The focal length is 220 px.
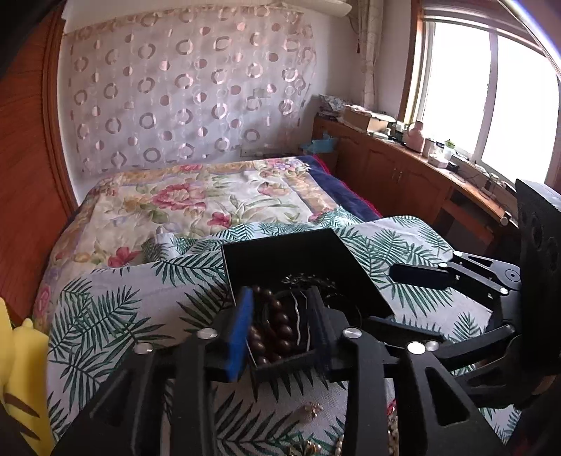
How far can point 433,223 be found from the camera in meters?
1.110

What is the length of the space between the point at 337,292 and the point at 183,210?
775 mm

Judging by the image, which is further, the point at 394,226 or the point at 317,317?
the point at 394,226

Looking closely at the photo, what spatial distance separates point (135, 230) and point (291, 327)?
76.7cm

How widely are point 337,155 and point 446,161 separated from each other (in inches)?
38.15

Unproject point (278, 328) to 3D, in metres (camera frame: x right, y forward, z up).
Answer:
(-0.001, 0.186, -0.082)

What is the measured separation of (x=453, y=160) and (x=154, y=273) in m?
1.795

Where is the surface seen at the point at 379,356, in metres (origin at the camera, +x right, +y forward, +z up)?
(0.037, 0.064, -0.043)

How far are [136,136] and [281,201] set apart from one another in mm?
1483

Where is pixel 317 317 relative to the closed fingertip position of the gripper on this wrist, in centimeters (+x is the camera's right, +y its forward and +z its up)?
(1.7, -3.9, -0.1)

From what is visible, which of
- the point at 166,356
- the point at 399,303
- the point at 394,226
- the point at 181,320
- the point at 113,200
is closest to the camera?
the point at 166,356

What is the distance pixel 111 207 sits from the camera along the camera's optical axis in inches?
30.05

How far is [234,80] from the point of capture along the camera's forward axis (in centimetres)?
144.6

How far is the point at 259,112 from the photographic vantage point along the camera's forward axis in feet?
5.644

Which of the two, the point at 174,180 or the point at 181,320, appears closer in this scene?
the point at 181,320

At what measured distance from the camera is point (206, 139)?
1711mm

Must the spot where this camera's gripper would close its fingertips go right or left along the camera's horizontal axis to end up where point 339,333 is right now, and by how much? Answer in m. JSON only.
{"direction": "right", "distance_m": 0.025}

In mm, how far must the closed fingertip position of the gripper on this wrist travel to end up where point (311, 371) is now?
103

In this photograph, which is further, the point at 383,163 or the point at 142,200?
the point at 383,163

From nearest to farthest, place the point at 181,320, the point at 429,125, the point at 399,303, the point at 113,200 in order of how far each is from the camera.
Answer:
the point at 181,320 → the point at 399,303 → the point at 113,200 → the point at 429,125

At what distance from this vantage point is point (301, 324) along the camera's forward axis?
19.5cm

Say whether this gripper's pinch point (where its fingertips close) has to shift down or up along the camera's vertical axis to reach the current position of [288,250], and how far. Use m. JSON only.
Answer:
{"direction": "up", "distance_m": 0.022}

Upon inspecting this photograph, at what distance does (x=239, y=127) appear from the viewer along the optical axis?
175.7cm

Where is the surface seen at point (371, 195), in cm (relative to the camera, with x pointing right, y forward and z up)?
(71.6, 155.5, 33.5)

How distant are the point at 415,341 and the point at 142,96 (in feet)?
6.670

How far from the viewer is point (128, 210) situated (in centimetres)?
78.3

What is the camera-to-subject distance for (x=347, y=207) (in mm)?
976
